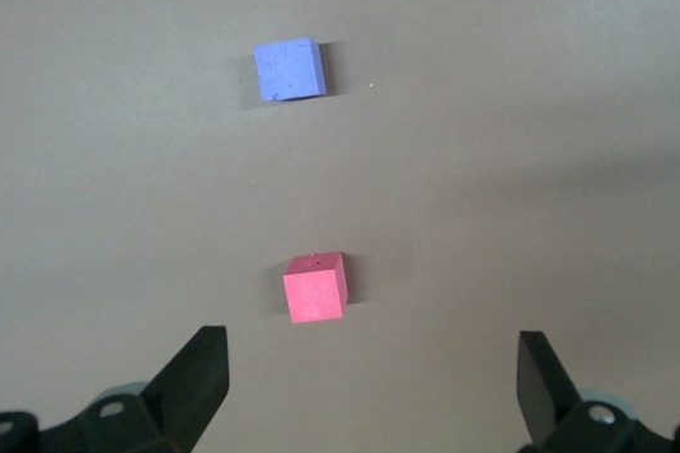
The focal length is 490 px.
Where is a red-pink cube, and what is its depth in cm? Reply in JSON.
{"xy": [317, 288], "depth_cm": 55.8}
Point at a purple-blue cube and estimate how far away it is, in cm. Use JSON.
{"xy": [290, 70], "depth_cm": 51.9}
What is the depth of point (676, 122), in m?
0.591
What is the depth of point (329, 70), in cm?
57.6
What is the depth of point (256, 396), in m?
0.644
